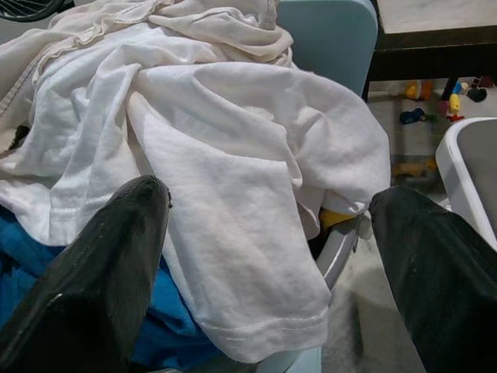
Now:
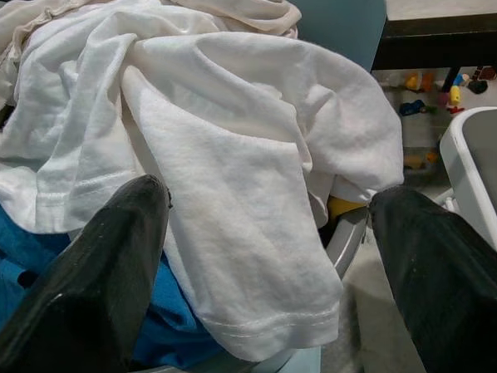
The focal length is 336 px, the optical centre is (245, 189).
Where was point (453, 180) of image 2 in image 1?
[448, 189]
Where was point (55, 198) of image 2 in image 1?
[67, 213]
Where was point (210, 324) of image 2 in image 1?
[208, 328]
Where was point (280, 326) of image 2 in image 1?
[272, 330]
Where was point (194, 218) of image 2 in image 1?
[193, 231]
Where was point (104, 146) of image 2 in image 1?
[111, 167]
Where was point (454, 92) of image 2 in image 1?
[453, 100]
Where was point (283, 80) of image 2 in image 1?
[274, 104]
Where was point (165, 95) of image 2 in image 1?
[167, 119]
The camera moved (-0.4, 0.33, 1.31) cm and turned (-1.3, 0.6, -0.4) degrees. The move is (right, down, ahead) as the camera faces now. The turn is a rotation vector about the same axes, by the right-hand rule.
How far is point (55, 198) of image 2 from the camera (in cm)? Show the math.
In image 1: (67, 213)
Lens distortion: small
Without the rotation = (67, 213) rotated by (1.3, -0.6, 0.4) degrees = (63, 204)
Shift in x = 63 - 55 = 8 px, too small to triangulate
Depth by eye ≈ 13.0 cm
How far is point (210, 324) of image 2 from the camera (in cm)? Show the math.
In image 1: (208, 328)
Lens distortion: small
Without the rotation = (208, 328) rotated by (1.3, -0.6, 0.4) degrees = (204, 319)
Shift in x = 204 - 210 = -6 px, too small to triangulate
Depth by eye ≈ 12.3 cm
